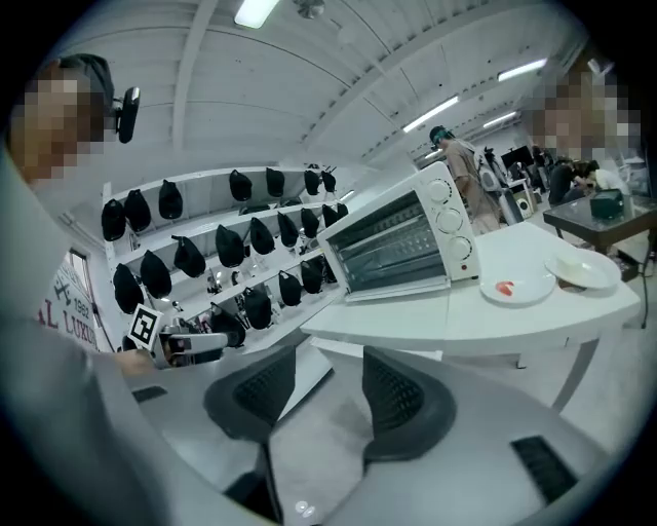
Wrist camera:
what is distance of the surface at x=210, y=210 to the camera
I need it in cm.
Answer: Approximately 122.7 cm
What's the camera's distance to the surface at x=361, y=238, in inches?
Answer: Approximately 18.4 in
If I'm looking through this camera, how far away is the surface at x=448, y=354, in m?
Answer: Approximately 0.181 m
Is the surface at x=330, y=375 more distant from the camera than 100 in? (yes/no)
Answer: No
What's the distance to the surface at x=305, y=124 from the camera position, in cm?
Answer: Approximately 185.7 cm
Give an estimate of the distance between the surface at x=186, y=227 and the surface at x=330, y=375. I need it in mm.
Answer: Approximately 1865 mm
